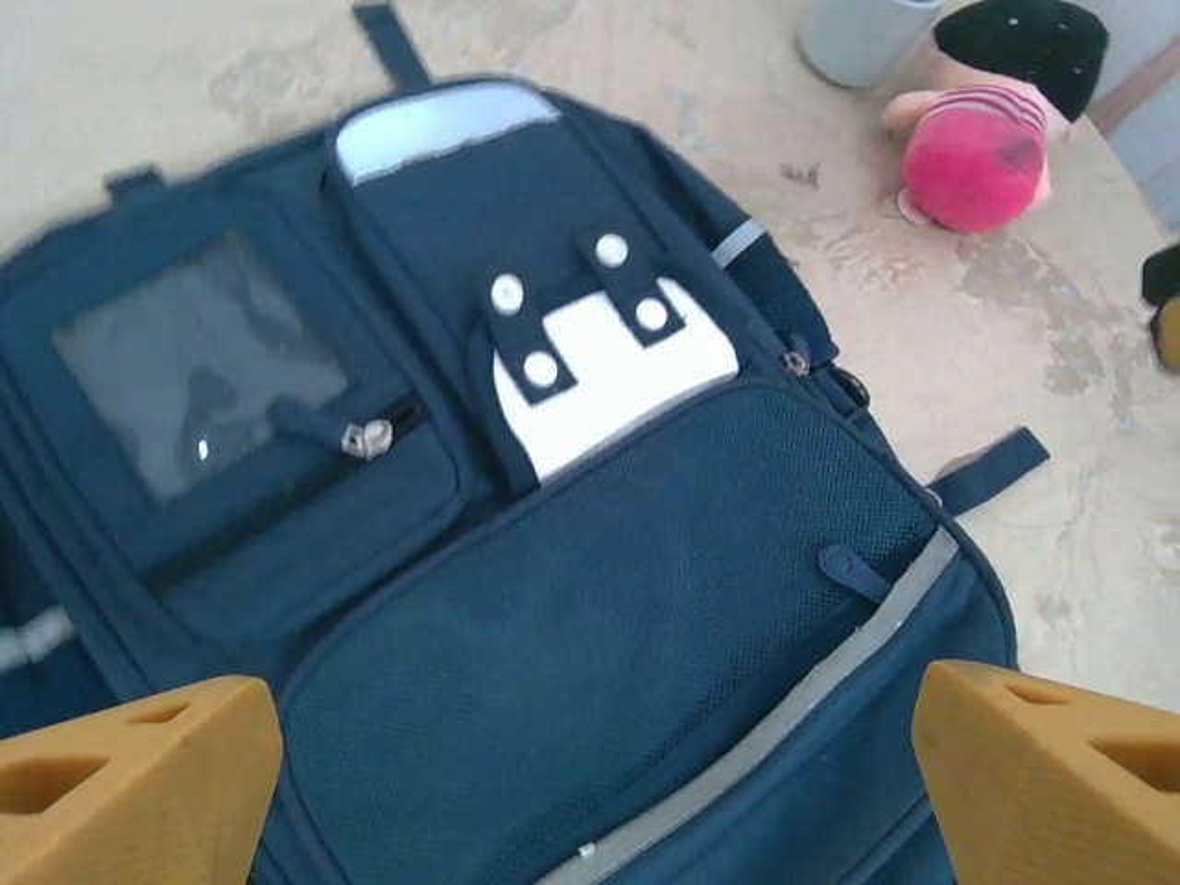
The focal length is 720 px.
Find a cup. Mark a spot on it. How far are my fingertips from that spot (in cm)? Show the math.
Where the fingertips would meet: at (588, 700), depth: about 9.4 cm
Cup: at (861, 34), depth: about 48.6 cm
Forward = object depth - fingertip depth = 48.6 - 9.4 = 39.2 cm
Right of the fingertips: about 19.0 cm
Down from the fingertips: about -31.0 cm
Distance = sqrt(forward^2 + right^2 + down^2) = sqrt(39.2^2 + 19.0^2 + (-31.0)^2) = 53.5 cm
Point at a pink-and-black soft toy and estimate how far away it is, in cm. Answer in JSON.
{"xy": [978, 148], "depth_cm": 44.7}
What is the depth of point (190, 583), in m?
0.233
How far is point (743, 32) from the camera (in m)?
0.518
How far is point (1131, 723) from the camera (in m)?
0.072
